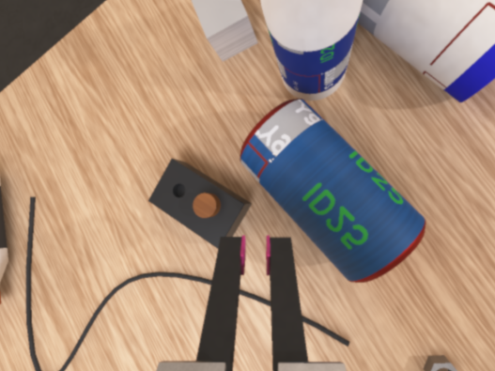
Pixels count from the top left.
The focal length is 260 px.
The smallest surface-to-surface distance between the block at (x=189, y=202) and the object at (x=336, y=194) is 0.022 m.
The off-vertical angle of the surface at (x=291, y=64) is 0°.
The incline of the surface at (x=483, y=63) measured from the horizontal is 48°.
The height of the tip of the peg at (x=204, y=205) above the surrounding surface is 0.010 m.
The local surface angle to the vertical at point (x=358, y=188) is 68°.
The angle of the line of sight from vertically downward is 15°.
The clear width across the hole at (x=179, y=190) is 0.012 m.
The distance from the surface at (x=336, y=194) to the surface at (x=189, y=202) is 0.124 m.
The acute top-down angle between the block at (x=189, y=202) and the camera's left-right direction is 31°.
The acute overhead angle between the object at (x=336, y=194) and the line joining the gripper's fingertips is 47°.
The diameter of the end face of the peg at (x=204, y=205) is 0.020 m.
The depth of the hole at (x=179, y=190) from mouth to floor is 0.007 m.
